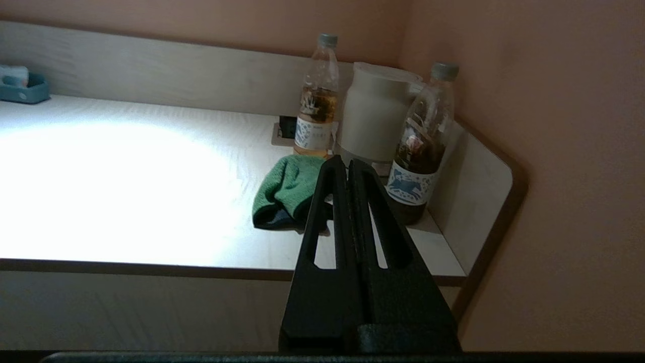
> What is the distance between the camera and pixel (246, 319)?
0.426 meters.
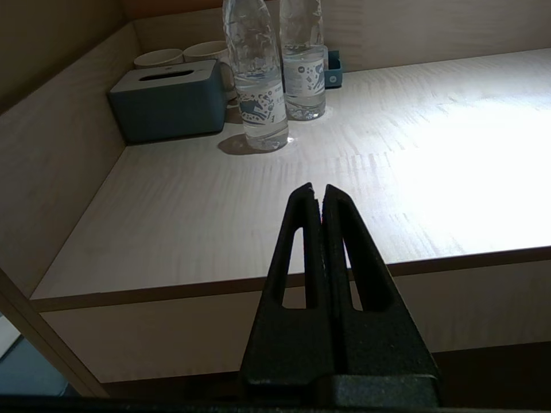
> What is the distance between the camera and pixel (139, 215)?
0.466 meters.
